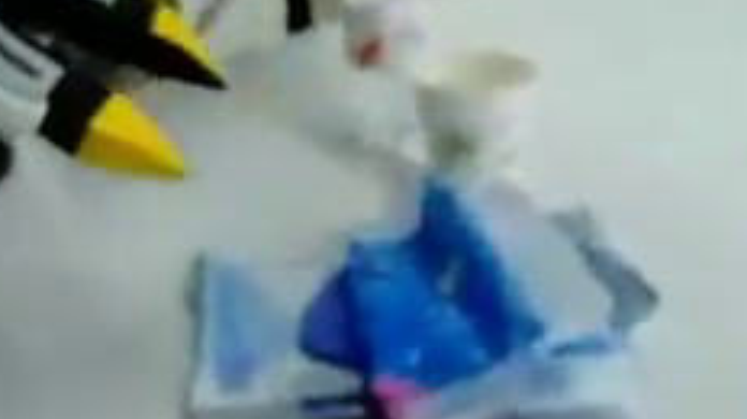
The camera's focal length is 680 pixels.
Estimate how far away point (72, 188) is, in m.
0.492
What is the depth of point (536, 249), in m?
0.268
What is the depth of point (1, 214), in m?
0.475
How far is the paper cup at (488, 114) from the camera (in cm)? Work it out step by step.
Actual size ≈ 6.4 cm
Opposite edges: (420, 114), (532, 114)
Size in the image = 532 − 420 = 112 px
Distance from the camera = focal length × actual size / size in the image = 680 × 6.4 / 112 = 38.9 cm
